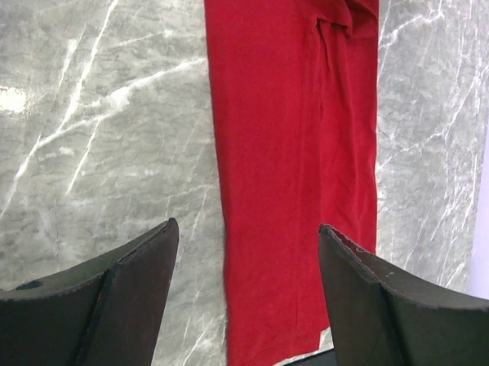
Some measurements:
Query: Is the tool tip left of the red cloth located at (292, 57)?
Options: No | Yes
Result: Yes
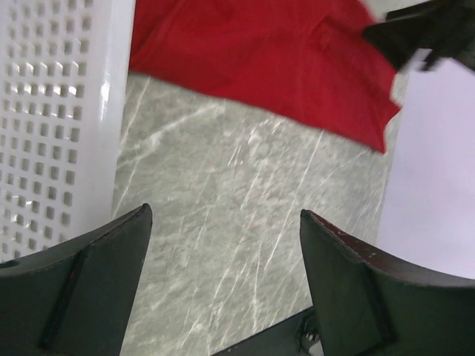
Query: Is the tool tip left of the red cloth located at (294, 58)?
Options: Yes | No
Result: Yes
